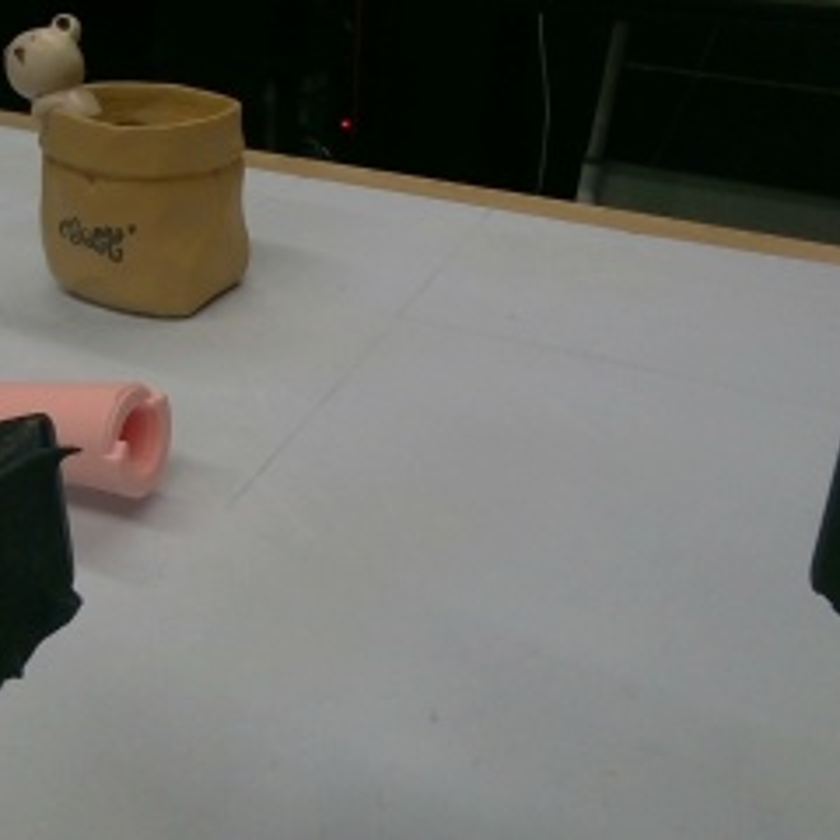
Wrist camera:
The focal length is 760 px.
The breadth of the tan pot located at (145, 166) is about 7.7cm.
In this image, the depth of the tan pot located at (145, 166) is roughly 27.3cm.
